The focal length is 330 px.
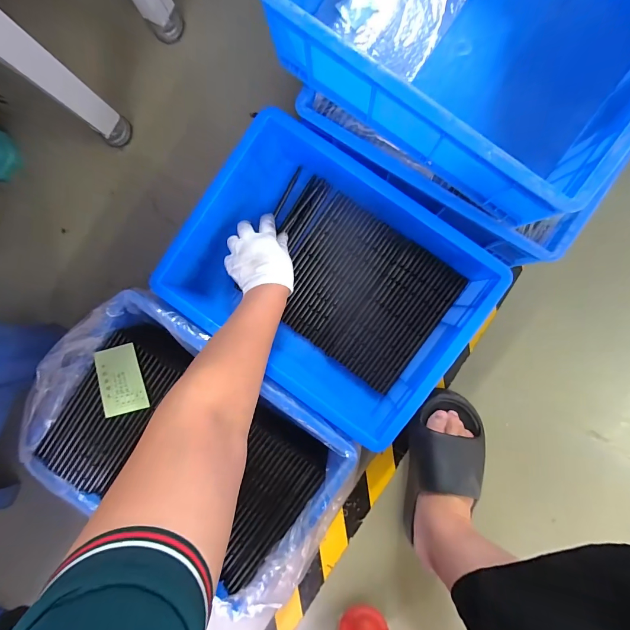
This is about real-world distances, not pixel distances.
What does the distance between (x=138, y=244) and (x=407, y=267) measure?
456mm

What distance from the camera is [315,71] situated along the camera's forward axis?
0.42 metres

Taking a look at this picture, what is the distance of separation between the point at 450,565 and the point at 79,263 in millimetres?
729

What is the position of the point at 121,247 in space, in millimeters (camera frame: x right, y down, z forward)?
(-325, -114, 560)

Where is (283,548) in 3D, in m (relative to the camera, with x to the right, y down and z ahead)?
(-0.043, 0.322, 0.460)

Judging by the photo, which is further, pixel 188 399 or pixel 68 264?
pixel 68 264

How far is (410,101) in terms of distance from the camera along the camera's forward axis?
0.34 meters

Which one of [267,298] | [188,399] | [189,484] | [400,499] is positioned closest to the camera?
[189,484]

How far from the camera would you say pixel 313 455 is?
1.583ft

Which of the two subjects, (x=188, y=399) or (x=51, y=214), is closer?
(x=188, y=399)

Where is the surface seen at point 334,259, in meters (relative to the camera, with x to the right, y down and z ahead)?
(0.031, -0.091, 0.542)

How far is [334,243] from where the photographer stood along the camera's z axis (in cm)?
54.2

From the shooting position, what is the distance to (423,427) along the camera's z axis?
1.637 ft

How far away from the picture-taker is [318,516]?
0.46 metres

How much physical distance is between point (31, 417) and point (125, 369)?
15.9cm

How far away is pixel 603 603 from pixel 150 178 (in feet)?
2.48

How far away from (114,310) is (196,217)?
176 mm

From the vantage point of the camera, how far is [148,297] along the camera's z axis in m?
0.48

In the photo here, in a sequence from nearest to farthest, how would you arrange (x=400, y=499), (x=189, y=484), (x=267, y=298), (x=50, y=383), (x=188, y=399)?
(x=189, y=484), (x=188, y=399), (x=267, y=298), (x=50, y=383), (x=400, y=499)

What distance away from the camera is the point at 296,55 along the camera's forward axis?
41.4 cm

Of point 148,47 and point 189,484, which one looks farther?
point 148,47

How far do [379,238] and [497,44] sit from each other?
281mm

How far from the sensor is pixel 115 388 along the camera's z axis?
1.561ft
